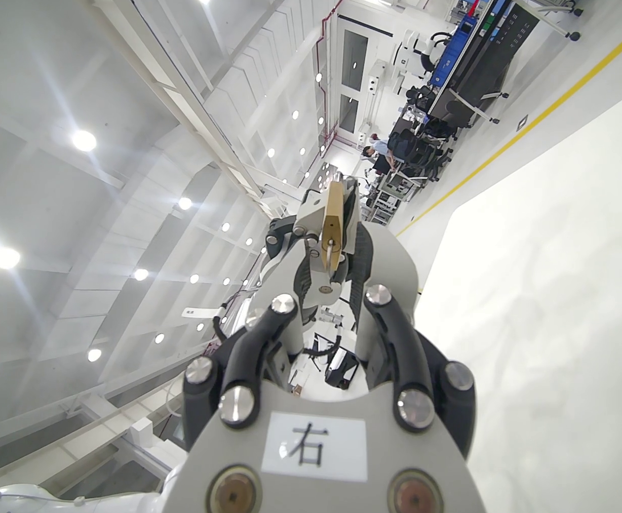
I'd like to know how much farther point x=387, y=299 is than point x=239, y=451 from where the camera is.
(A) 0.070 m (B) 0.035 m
B
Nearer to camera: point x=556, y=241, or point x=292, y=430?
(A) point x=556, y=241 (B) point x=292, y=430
B
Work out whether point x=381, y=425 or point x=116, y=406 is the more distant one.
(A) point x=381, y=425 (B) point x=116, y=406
B
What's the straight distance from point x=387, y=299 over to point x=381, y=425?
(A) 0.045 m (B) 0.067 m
A
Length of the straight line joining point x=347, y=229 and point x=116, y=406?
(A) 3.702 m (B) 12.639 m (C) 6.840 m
C
